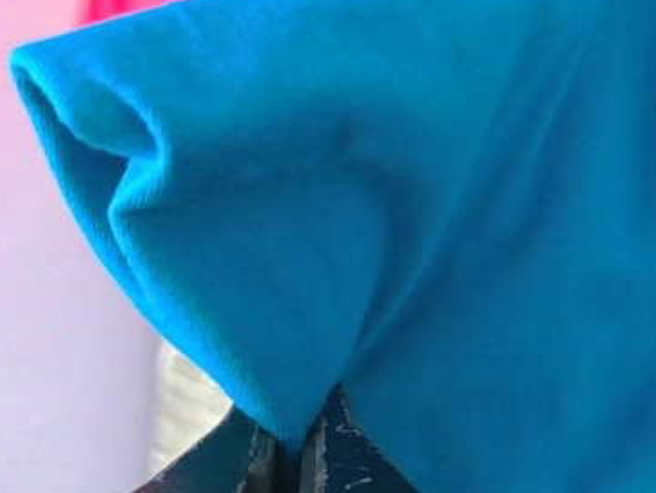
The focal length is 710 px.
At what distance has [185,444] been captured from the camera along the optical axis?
0.423m

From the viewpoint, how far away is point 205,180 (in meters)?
0.096

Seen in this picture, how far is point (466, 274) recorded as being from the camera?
16.0cm

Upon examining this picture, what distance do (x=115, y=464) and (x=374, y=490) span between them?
18.31 inches

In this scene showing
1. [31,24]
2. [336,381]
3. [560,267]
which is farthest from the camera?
[31,24]

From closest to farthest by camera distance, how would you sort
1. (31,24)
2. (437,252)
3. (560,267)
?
(437,252), (560,267), (31,24)

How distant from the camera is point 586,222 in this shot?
0.172 meters

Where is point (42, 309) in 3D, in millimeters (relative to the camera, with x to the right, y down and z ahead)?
(-185, 41, 457)

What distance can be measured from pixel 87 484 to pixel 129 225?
455mm

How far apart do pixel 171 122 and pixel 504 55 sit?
0.074 meters

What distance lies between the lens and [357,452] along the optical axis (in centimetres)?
9.6

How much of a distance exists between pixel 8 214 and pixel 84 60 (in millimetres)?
385

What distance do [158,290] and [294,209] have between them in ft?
0.080

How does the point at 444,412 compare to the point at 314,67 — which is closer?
the point at 314,67

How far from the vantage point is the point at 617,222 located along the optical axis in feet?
0.571

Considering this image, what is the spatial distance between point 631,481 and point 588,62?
10.3 centimetres

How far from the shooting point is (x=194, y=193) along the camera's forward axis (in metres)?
0.096

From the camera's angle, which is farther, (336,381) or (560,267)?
(560,267)

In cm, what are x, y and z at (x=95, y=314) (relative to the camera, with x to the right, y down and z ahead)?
(-15.7, 4.6, 47.7)

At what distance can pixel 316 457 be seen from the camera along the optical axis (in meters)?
0.094

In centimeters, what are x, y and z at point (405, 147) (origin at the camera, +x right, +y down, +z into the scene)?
(1.3, -1.6, 11.8)

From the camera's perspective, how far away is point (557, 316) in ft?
0.563
